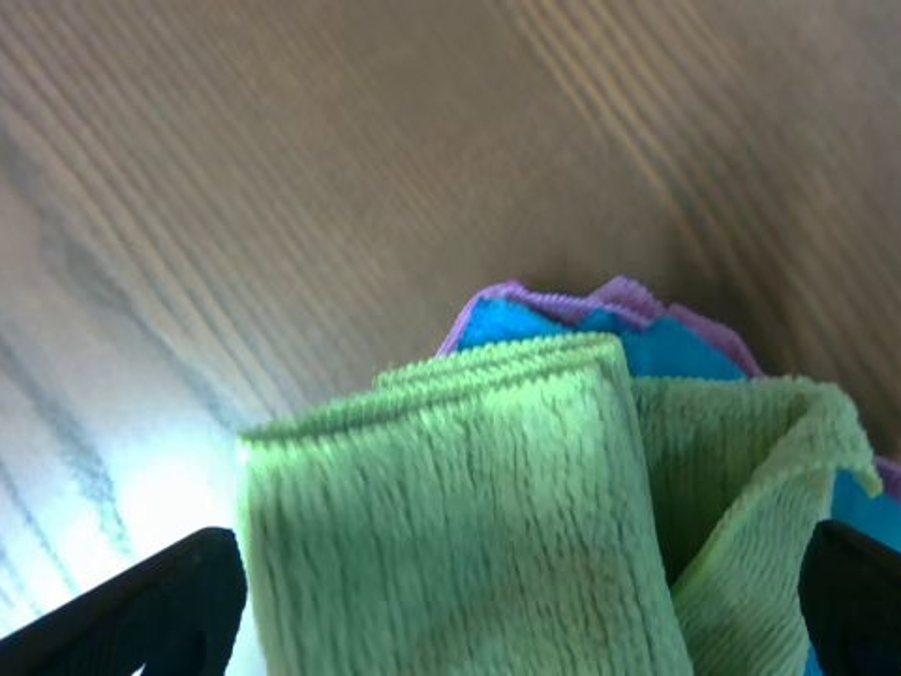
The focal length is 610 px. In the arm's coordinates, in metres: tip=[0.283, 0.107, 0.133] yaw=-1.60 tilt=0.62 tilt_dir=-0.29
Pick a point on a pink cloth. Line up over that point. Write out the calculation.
Pink cloth: pixel (564, 310)
Going straight down, the gripper lands at: (482, 527)
Offset right in the picture ≈ 0.031 m
Offset up in the picture ≈ 0.055 m
Picture right, in the arm's axes = (cos(yaw), sin(yaw)) = (cos(-1.60), sin(-1.60)) = (-0.029, -1.000)
Picture up, in the arm's axes = (-sin(yaw), cos(yaw)) = (1.000, -0.029)
Move = offset right · picture right + offset up · picture up = 0.031 · (-0.029, -1.000) + 0.055 · (1.000, -0.029) = (0.054, -0.033) m
Target = tip + move = (0.283, 0.107) + (0.054, -0.033) = (0.337, 0.074) m
Distance to move = √(0.054² + (-0.033)²) = 0.063 m
Already lined up (within 0.02 m)? 0.063 ≥ 0.02, so no
